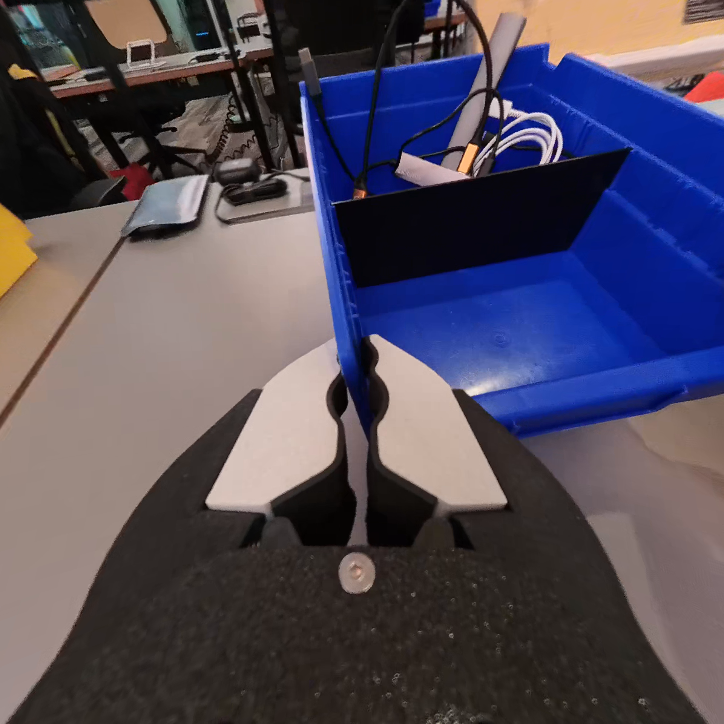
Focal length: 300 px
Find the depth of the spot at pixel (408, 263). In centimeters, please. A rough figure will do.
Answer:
24 centimeters
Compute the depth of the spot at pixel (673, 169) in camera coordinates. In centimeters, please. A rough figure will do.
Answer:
18 centimeters
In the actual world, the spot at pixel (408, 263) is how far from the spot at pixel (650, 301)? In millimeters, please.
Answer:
160 millimeters
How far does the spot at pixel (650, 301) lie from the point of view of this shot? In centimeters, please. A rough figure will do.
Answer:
20 centimeters
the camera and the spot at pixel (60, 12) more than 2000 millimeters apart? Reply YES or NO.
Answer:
YES
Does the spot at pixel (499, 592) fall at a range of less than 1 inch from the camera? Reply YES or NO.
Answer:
NO
